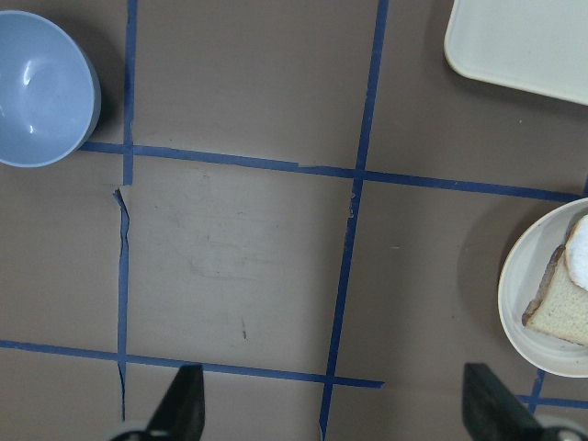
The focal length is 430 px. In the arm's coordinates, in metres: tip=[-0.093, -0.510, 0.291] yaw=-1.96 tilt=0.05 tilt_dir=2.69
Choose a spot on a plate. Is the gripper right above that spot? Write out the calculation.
Plate: at (560, 357)
Spot straight below the gripper: (310, 229)
Gap right in the image ≈ 0.275 m
Gap up in the image ≈ -0.150 m
Image right, in the arm's axes = (cos(yaw), sin(yaw)) = (cos(-1.96), sin(-1.96)) = (-0.379, -0.925)
Image up, in the arm's axes = (-sin(yaw), cos(yaw)) = (0.925, -0.379)
Move = gap right * image right + gap up * image up = 0.275 * (-0.379, -0.925) + (-0.150) * (0.925, -0.379) = (-0.243, -0.198) m
New position = tip + move = (-0.093, -0.510) + (-0.243, -0.198) = (-0.336, -0.708) m
Distance to move = sqrt((-0.243)^2 + (-0.198)^2) = 0.313 m
Lined up (within 0.02 m)? 0.313 >= 0.02, so no
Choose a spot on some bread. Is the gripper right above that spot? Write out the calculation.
Bread: at (556, 312)
Spot straight below the gripper: (310, 229)
Gap right in the image ≈ 0.260 m
Gap up in the image ≈ -0.093 m
Image right, in the arm's axes = (cos(yaw), sin(yaw)) = (cos(-1.96), sin(-1.96)) = (-0.379, -0.925)
Image up, in the arm's axes = (-sin(yaw), cos(yaw)) = (0.925, -0.379)
Move = gap right * image right + gap up * image up = 0.260 * (-0.379, -0.925) + (-0.093) * (0.925, -0.379) = (-0.185, -0.205) m
New position = tip + move = (-0.093, -0.510) + (-0.185, -0.205) = (-0.278, -0.715) m
Distance to move = sqrt((-0.185)^2 + (-0.205)^2) = 0.276 m
Lined up (within 0.02 m)? 0.276 >= 0.02, so no
